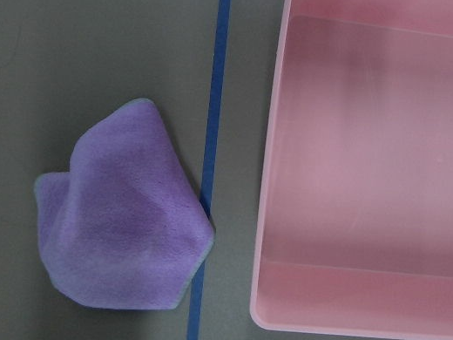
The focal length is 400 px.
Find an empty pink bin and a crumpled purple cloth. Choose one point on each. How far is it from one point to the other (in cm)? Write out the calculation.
Empty pink bin: pixel (405, 154), depth ≈ 36.2 cm
Crumpled purple cloth: pixel (126, 224), depth ≈ 28.9 cm
Gap in the image plane ≈ 22.9 cm
Depth gap = 36.2 − 28.9 = 7.3 cm
Distance = √(gap in the image plane² + depth gap²) = √(22.9² + 7.3²) = 24.0 cm
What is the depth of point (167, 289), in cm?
33.1
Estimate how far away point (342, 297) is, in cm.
31.0
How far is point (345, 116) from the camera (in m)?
0.357
